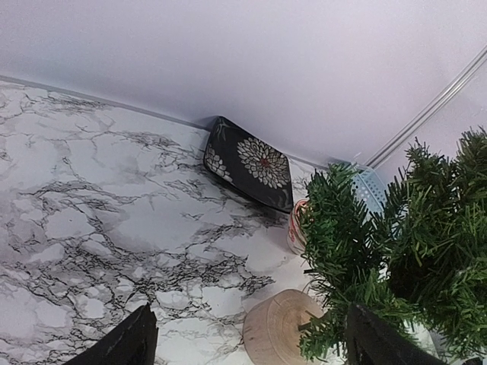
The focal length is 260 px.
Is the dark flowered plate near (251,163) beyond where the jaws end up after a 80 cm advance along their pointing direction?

nope

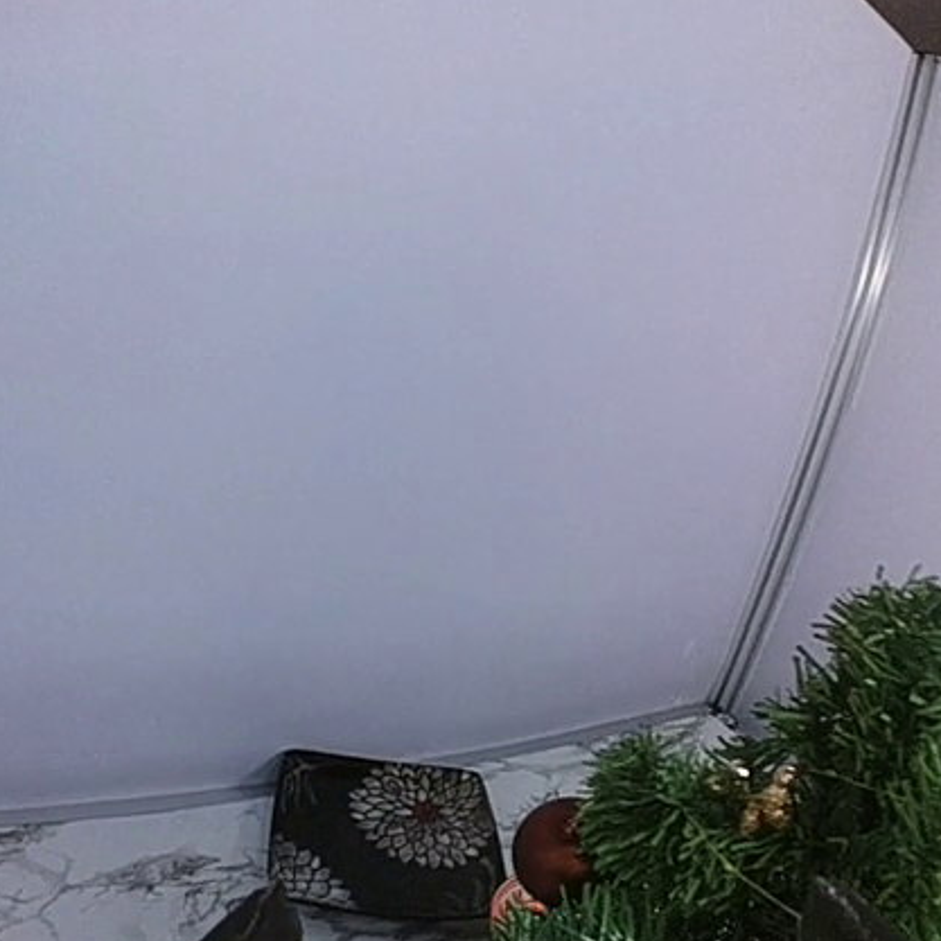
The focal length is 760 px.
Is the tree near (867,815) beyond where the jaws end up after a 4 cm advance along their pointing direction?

yep

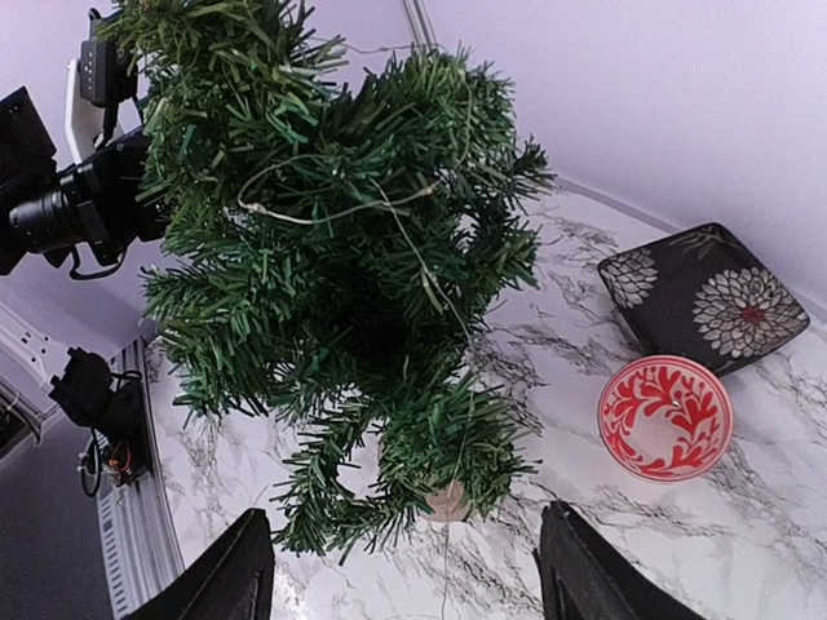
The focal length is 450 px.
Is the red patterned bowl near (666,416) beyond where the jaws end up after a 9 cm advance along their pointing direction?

yep

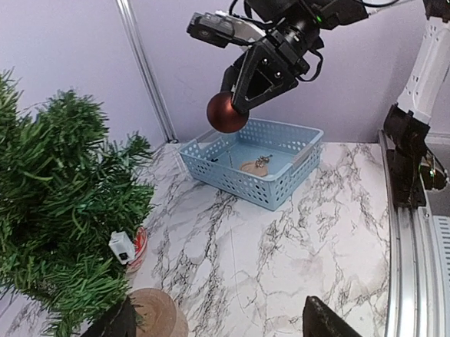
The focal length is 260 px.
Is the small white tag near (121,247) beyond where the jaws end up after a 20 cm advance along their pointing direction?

nope

